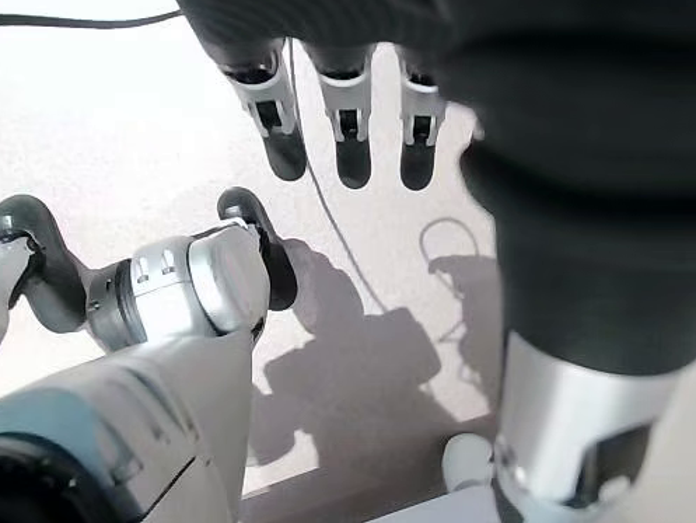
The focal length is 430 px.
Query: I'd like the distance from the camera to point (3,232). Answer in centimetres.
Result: ~56.8 centimetres
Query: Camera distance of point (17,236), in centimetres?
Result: ~56.7 centimetres
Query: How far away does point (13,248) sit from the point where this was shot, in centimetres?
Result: ~53.5 centimetres
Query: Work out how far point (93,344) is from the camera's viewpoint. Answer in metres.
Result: ~0.673 metres
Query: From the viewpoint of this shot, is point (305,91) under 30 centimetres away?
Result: no
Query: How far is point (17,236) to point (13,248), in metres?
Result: ~0.040 metres
